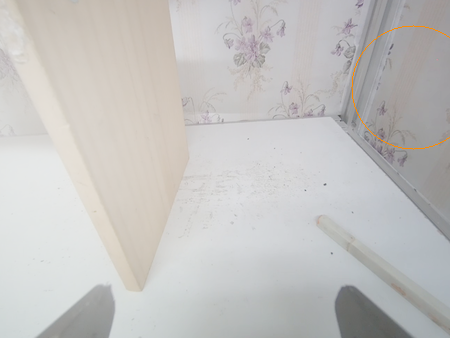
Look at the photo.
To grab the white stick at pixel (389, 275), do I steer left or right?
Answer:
Right.
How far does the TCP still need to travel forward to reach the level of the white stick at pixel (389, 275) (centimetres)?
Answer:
8.3 centimeters.
